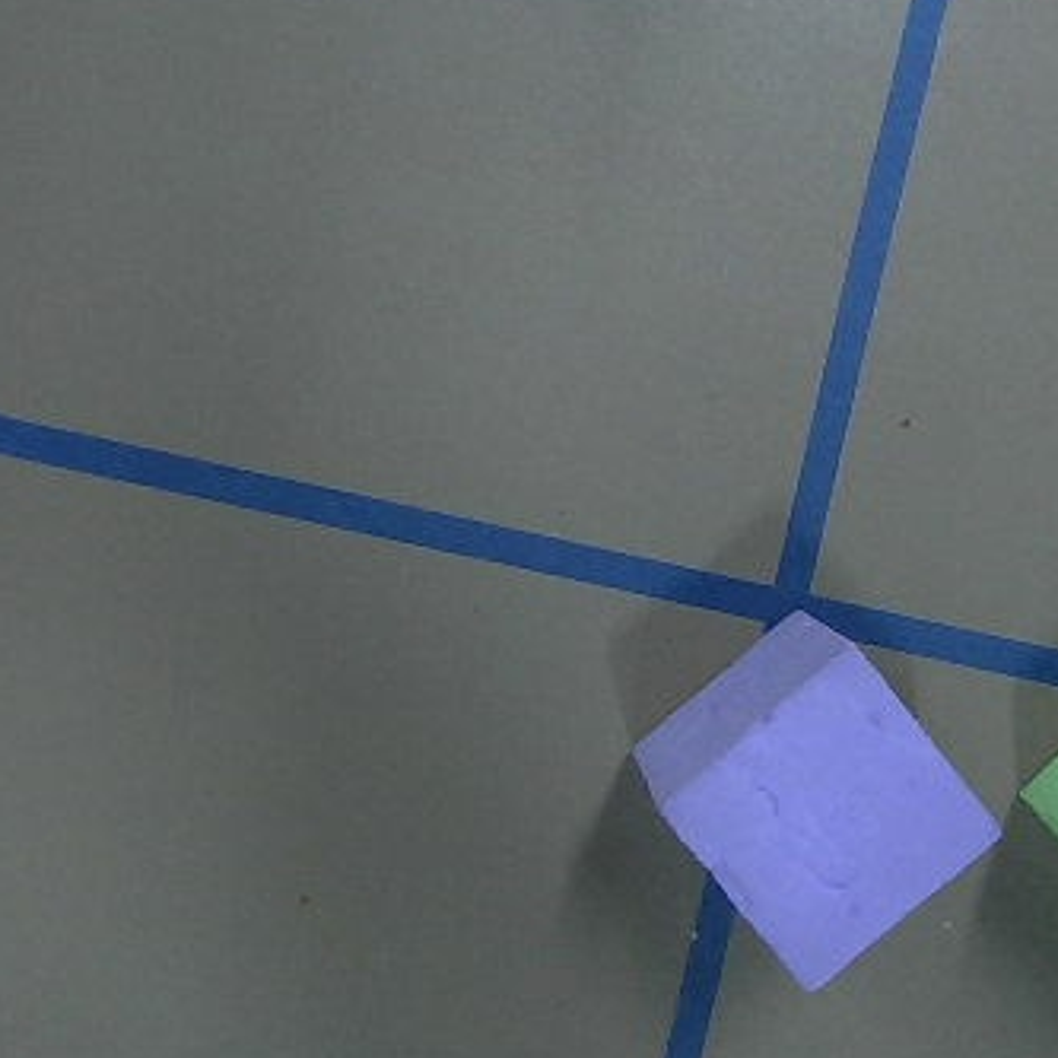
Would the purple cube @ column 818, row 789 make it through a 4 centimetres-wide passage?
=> No
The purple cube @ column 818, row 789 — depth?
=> Around 34.3 centimetres.
